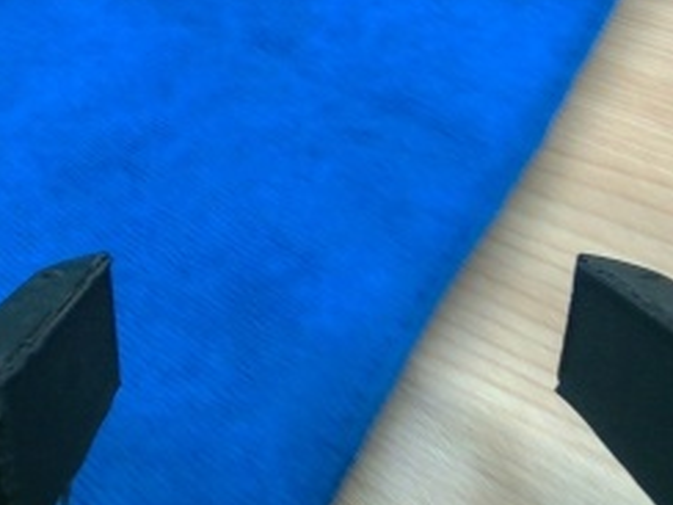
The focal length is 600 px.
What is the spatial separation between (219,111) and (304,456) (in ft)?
0.366

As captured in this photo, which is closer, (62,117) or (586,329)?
(586,329)

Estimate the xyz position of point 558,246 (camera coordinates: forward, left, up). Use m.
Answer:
(0.161, -0.057, 0.001)

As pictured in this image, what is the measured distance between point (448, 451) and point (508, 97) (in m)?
0.109

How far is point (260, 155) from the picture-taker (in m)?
0.181

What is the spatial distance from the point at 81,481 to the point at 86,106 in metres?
0.122

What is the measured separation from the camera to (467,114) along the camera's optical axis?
0.608 ft

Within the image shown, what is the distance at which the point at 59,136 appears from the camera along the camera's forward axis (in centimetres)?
18.9

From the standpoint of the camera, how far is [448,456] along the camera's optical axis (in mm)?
135

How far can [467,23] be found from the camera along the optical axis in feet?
0.679

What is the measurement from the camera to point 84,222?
0.561ft

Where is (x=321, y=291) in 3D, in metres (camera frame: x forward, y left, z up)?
(0.156, 0.004, -0.010)

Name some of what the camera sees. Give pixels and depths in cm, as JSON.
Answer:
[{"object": "cloth", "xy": [188, 153], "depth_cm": 18.2}]

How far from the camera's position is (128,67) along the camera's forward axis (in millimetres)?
204

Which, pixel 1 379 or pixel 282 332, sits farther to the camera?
pixel 282 332

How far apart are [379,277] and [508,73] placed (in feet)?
0.277

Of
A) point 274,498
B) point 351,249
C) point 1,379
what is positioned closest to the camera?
point 1,379

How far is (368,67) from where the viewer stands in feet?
0.648
